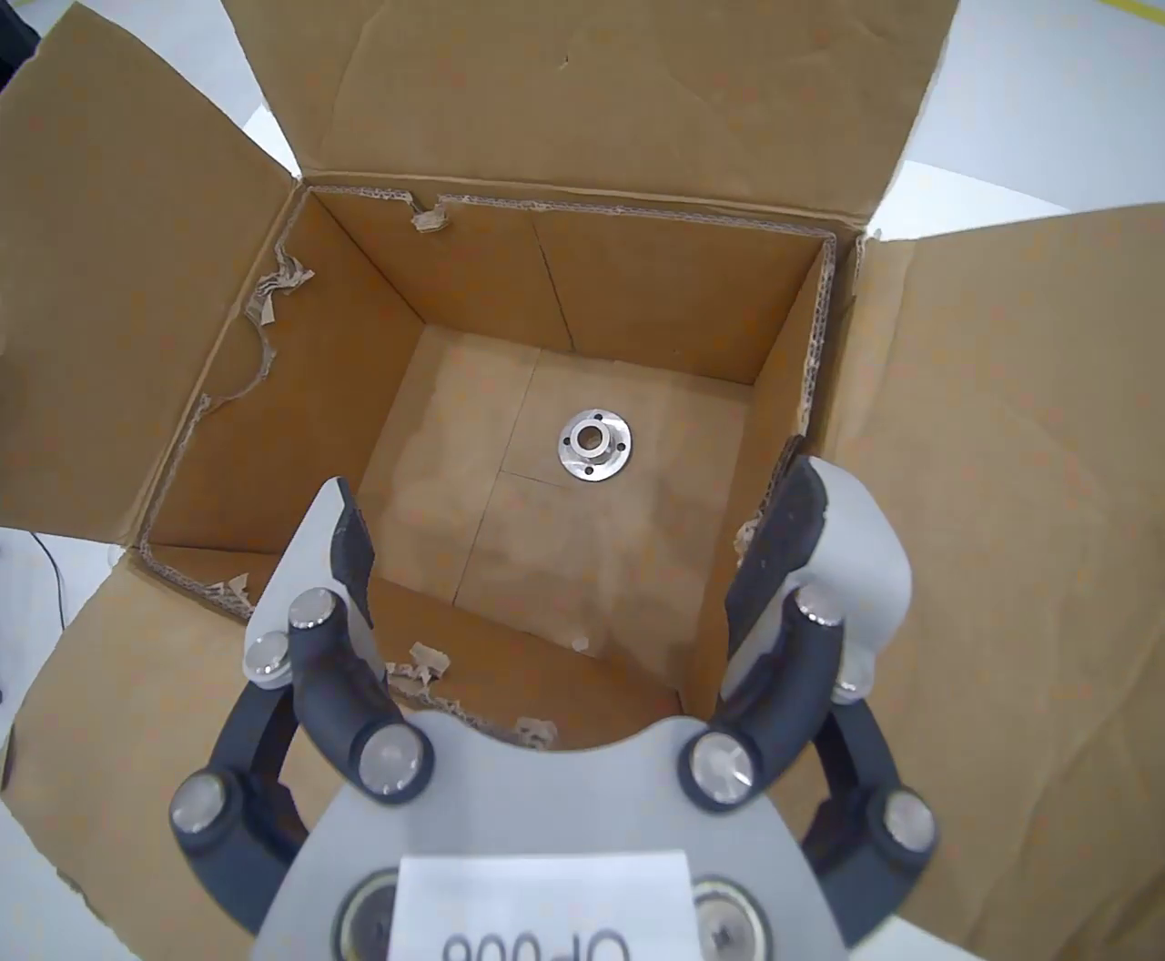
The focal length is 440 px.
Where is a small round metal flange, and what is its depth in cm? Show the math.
Position in the image: (595, 444)
Opposite edges: (558, 445), (632, 445)
Span in the image = 632 - 558 = 74 px
Real span ≈ 5.6 cm
Distance from the camera = focal length * real span / span in the image = 440 * 5.6 / 74 = 33.3 cm
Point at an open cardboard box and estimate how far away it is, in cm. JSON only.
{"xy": [582, 91], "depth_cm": 16.6}
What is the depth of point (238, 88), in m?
0.607
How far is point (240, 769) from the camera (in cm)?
6.8
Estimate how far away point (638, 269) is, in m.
0.238
